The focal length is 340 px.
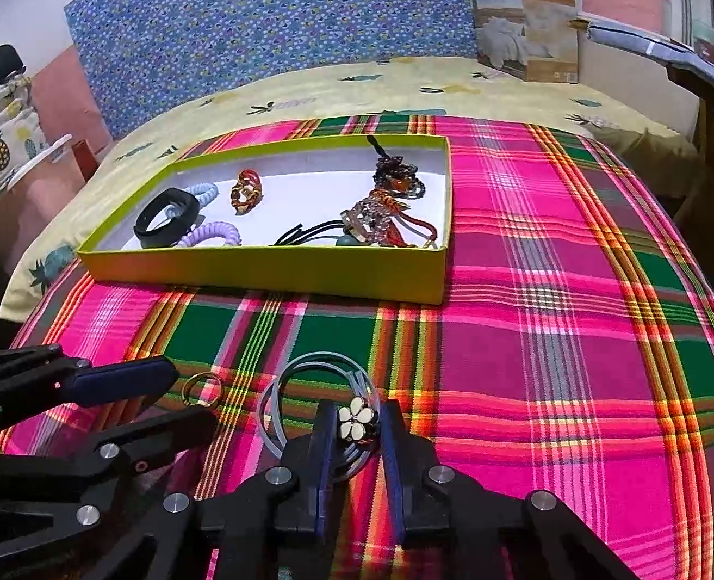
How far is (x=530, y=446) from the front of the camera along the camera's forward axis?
105 millimetres

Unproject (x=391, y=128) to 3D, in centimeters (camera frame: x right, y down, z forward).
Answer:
(3.9, -18.4, 34.7)

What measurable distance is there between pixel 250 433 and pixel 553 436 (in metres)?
0.123

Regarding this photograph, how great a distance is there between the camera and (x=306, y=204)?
0.241m

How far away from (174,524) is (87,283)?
0.879 feet

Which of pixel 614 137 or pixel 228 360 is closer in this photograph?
pixel 228 360

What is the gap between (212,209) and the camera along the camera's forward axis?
0.858 feet

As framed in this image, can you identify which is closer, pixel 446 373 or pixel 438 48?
pixel 446 373

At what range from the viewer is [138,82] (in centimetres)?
100.7

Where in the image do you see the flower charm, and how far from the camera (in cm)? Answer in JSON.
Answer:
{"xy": [357, 419], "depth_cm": 11.1}

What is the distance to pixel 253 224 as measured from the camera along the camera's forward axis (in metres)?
0.231

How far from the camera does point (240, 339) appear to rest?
15.9 cm

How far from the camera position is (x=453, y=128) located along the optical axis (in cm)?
33.7

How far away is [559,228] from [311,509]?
0.708 feet

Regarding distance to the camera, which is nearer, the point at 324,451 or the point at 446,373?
the point at 324,451

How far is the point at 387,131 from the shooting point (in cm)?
34.2

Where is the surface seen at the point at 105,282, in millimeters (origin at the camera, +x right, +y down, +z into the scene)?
(-206, -13, 218)

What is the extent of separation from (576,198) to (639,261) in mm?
77
